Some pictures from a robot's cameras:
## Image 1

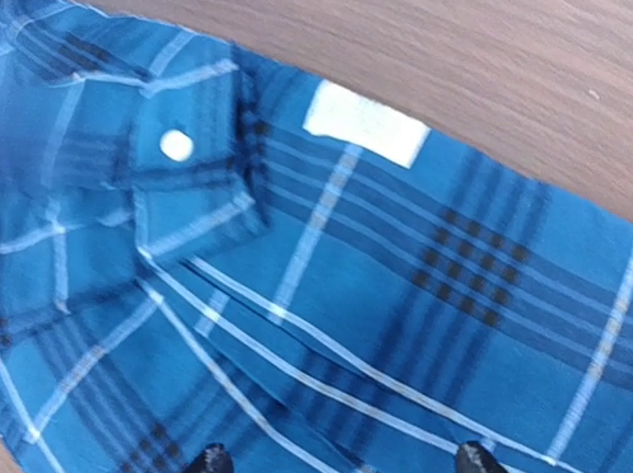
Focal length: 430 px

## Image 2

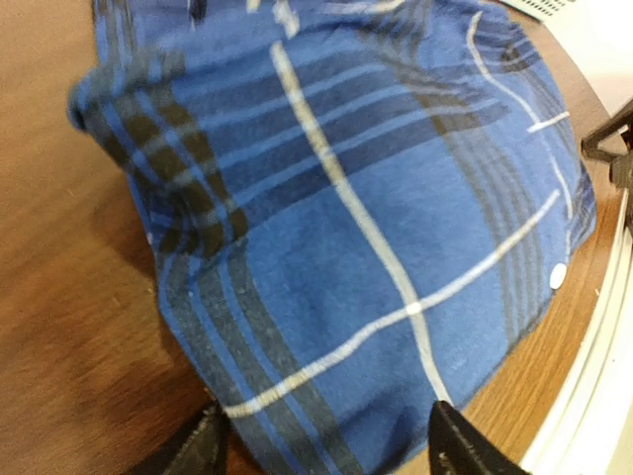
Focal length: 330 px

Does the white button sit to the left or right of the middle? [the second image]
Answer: right
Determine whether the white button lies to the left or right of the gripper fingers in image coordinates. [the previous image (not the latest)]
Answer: left
